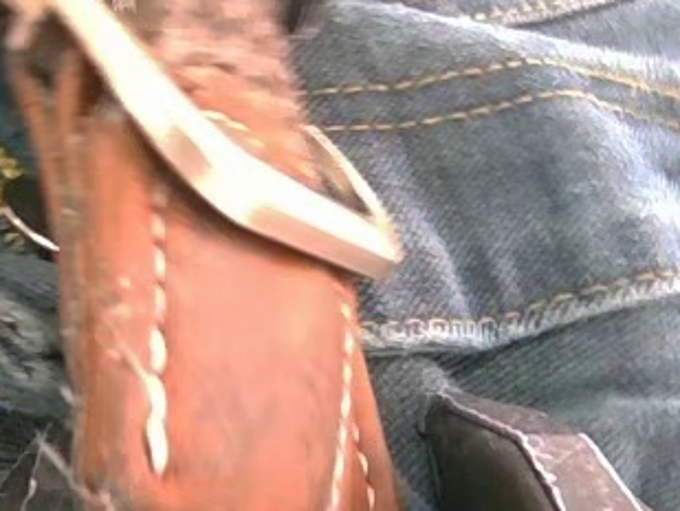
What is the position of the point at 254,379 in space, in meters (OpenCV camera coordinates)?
(-0.007, 0.010, 0.066)

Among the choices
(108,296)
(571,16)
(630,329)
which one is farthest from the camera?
(571,16)

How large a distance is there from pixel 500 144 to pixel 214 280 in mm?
74

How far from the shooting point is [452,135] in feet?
0.419

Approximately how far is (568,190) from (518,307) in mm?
20

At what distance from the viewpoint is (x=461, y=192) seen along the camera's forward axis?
124 mm

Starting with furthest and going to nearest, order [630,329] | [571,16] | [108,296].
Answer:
[571,16]
[630,329]
[108,296]

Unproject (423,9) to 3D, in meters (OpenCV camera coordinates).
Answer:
(0.013, -0.038, 0.140)

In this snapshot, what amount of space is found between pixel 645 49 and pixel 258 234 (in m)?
0.119

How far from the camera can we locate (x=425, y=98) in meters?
0.129

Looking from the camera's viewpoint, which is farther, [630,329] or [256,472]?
[630,329]

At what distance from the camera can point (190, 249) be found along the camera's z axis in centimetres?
6.3

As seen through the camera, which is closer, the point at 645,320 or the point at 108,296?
the point at 108,296

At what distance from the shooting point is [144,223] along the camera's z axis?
62mm

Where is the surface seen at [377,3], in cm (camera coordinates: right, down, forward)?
(0.5, -3.8, 13.5)

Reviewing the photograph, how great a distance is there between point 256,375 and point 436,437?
0.104 feet

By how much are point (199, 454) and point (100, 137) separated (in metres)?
0.025

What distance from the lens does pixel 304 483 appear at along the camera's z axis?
0.220ft

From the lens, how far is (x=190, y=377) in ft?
0.205

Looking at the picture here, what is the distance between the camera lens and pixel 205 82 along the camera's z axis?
2.75 inches

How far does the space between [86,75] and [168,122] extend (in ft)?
0.033

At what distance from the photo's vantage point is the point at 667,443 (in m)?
0.116
